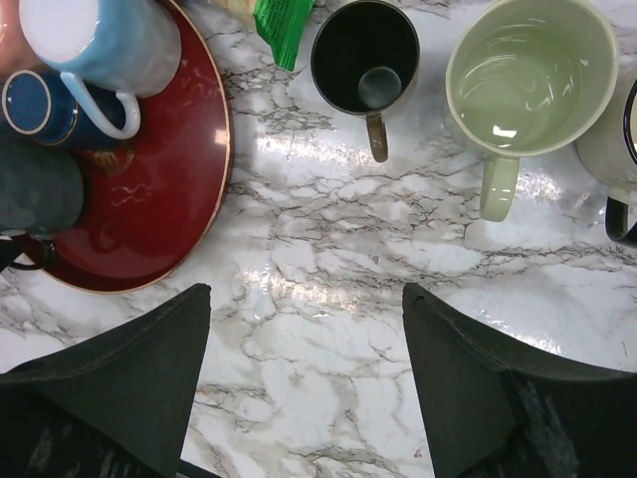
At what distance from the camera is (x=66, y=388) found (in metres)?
0.065

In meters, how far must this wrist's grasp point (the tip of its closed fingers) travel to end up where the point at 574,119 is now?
0.194

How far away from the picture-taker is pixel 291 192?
351mm

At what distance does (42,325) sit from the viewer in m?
0.456

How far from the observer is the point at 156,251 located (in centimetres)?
39.2

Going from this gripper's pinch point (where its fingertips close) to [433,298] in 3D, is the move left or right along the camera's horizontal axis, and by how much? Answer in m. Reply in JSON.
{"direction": "right", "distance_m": 0.041}

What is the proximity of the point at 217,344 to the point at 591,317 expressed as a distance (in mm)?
332

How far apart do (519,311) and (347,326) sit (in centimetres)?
14.4

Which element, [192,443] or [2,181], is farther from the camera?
[192,443]

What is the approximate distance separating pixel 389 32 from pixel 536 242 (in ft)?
0.630

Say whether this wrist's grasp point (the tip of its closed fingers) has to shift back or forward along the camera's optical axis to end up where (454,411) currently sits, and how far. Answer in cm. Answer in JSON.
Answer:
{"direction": "back", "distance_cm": 5.8}

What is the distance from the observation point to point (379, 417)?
1.179ft

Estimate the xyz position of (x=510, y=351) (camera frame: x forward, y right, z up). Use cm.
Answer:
(8.1, 4.0, -2.3)

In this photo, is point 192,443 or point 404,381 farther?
point 192,443

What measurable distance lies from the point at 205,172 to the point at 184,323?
0.888 feet

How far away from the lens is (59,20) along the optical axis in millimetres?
282

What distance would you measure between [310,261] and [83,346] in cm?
27.1

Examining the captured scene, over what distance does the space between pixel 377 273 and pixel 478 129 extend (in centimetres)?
14.1

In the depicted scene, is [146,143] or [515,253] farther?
[146,143]

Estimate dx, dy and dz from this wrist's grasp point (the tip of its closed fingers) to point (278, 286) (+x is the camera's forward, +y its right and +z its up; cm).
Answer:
(21.9, -3.4, -2.3)

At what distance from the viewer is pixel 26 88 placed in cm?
30.9

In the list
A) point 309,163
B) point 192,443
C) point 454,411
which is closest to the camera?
point 454,411

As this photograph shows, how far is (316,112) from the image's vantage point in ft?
1.101

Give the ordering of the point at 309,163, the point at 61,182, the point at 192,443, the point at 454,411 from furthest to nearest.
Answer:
the point at 192,443
the point at 61,182
the point at 309,163
the point at 454,411

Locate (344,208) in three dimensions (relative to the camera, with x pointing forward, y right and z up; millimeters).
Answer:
(341, 21, 28)

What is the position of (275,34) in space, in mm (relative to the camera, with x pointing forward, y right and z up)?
(281, -33, 149)

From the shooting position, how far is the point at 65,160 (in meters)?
0.375
